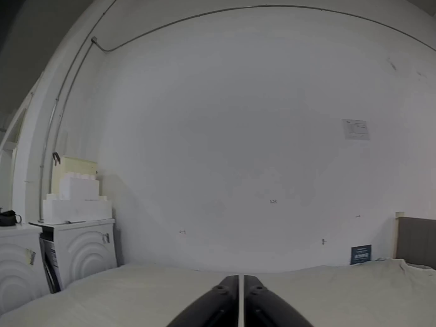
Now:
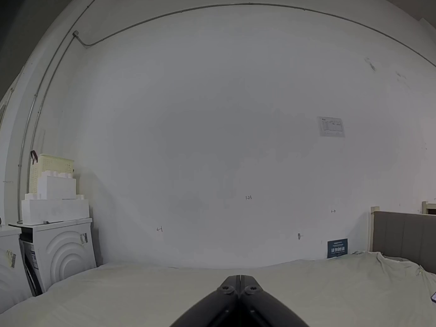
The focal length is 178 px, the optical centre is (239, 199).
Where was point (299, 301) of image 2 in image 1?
[322, 308]
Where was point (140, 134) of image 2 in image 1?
[163, 137]
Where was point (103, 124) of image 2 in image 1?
[126, 127]
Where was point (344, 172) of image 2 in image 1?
[369, 176]
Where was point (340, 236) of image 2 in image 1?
[363, 242]
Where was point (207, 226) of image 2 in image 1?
[230, 230]
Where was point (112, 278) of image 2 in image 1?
[133, 279]
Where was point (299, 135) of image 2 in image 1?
[324, 138]
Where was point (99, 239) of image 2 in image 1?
[121, 239]
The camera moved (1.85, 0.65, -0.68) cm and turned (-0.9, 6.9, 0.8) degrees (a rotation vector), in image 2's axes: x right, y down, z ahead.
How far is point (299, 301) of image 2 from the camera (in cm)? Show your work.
Match in image 1: (322, 308)
Lens distortion: too large to triangulate
Estimated depth ≈ 63.9 cm
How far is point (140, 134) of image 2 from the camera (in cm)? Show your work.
Match in image 1: (163, 137)
Lens distortion: too large to triangulate
Estimated depth ≈ 119.3 cm
